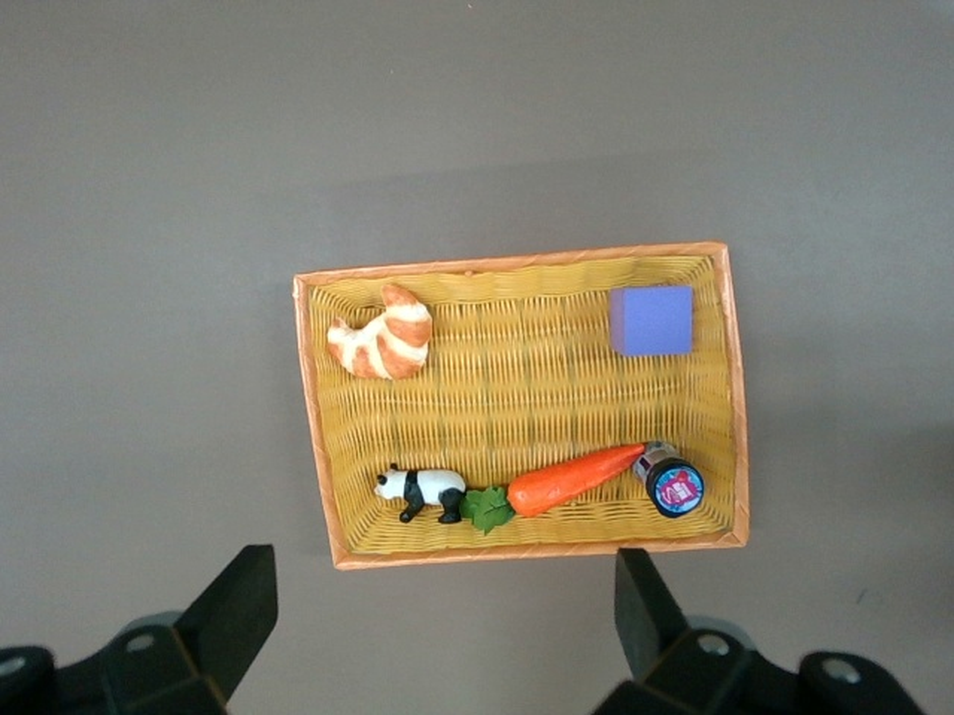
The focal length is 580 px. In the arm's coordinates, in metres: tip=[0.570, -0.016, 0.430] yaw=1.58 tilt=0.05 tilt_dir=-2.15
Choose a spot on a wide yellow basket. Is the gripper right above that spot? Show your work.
Wide yellow basket: pixel (321, 419)
Spot straight below the gripper: (488, 398)
Error right in the picture ≈ -0.157 m
Error up in the picture ≈ -0.012 m
Picture right, in the arm's axes = (cos(yaw), sin(yaw)) = (cos(1.58), sin(1.58)) = (-0.009, 1.000)
Picture up, in the arm's axes = (-sin(yaw), cos(yaw)) = (-1.000, -0.009)
Move = error right · picture right + error up · picture up = -0.157 · (-0.009, 1.000) + (-0.012) · (-1.000, -0.009) = (0.013, -0.157) m
Goal = tip + move = (0.570, -0.016) + (0.013, -0.157) = (0.583, -0.173) m
Length of the move = √(0.013² + (-0.157)²) = 0.158 m
Lined up (within 0.02 m)? 0.158 ≥ 0.02, so no
